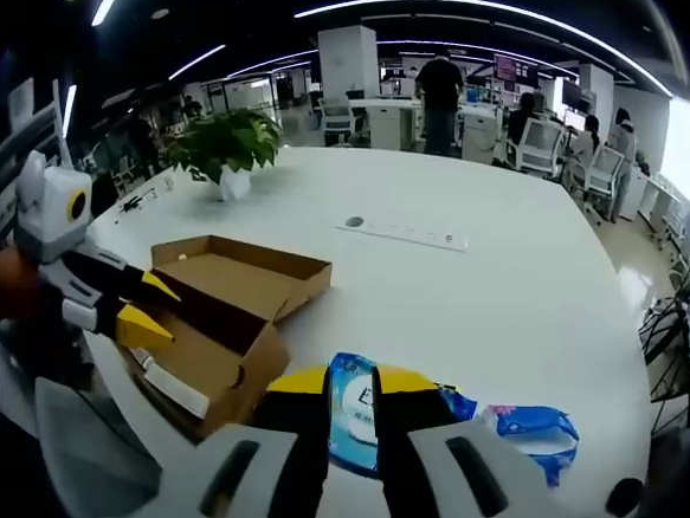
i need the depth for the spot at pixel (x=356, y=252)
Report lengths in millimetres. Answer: 481 mm
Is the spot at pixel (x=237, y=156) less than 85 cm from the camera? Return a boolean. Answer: True
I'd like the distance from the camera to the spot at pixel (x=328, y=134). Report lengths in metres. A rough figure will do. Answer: 3.20 m
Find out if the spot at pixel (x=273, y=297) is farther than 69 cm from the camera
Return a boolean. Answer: False
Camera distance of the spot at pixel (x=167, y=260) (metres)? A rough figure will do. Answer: 0.39 m
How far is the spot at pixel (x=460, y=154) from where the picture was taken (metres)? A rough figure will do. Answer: 2.60 m
